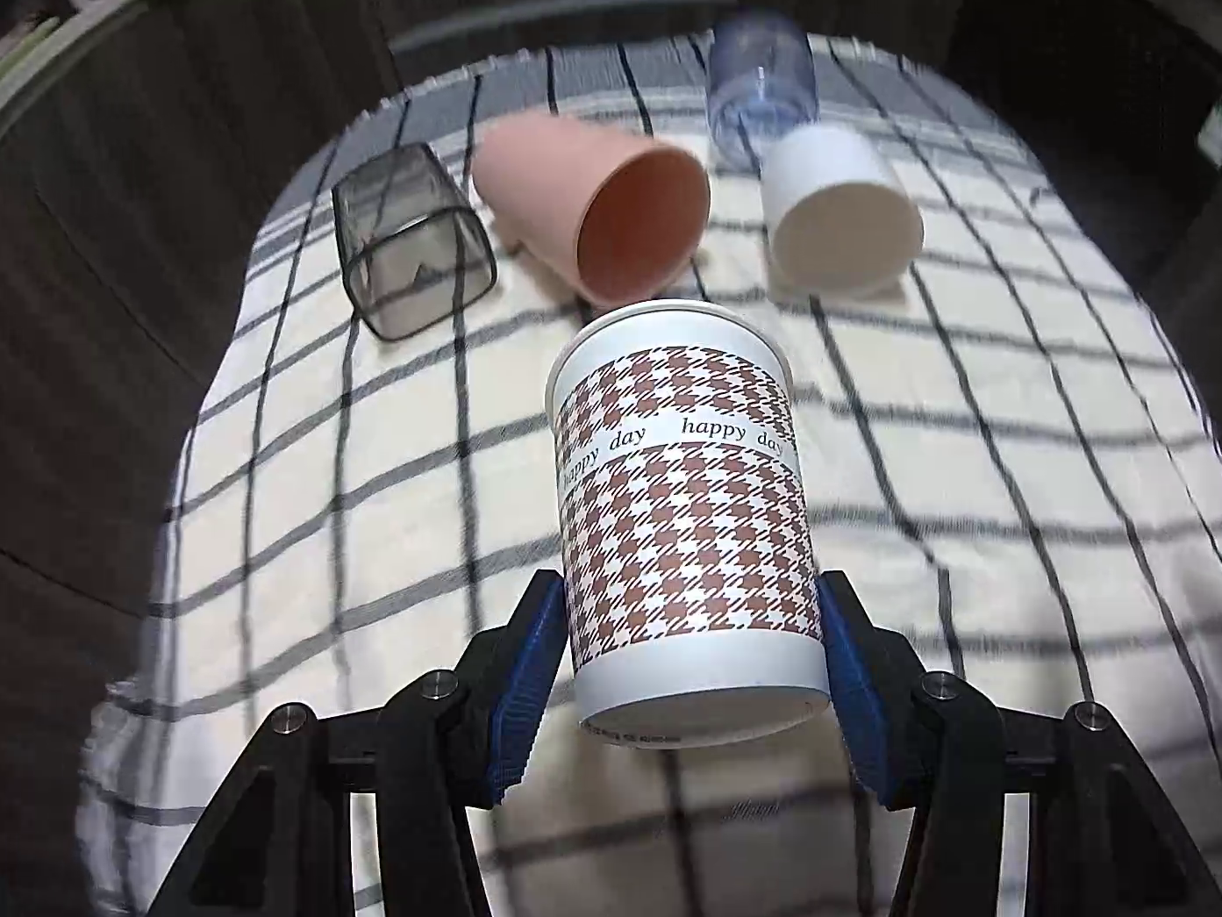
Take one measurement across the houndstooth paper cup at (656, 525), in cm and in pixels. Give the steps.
Physical size: about 5.2 cm
Edge pixels: (561, 535), (805, 510)
Apparent size = sqrt((805 - 561)^2 + (535 - 510)^2) = 245 px
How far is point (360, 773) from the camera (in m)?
0.061
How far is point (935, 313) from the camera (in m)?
0.235
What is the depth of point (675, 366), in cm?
11.8
